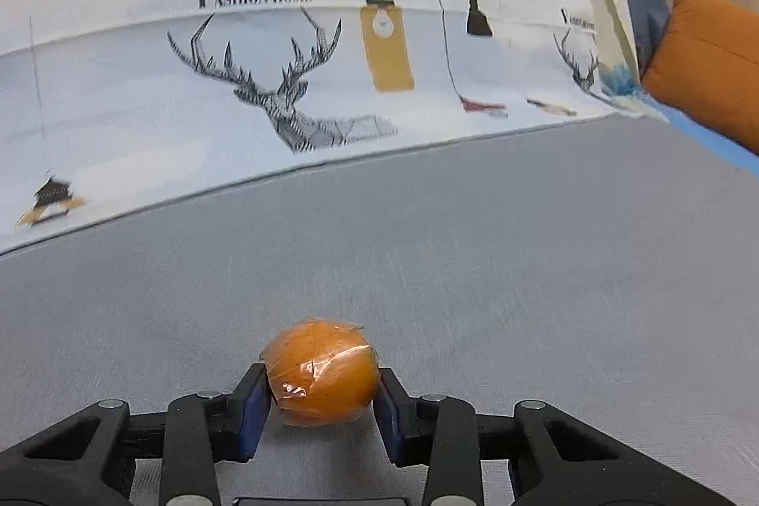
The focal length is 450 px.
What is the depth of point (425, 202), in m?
0.314
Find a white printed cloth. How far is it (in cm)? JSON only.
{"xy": [266, 80], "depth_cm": 43.1}
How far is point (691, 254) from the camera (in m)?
0.264
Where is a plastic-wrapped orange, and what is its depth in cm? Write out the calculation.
Position in the image: (322, 380)
Edge pixels: (270, 390), (376, 354)
Span in the image = √((376 − 270)² + (390 − 354)²) = 112 px
Real span ≈ 3.3 cm
Depth = focal length × real span / span in the image = 450 × 3.3 / 112 = 13.3 cm
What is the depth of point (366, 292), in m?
0.233
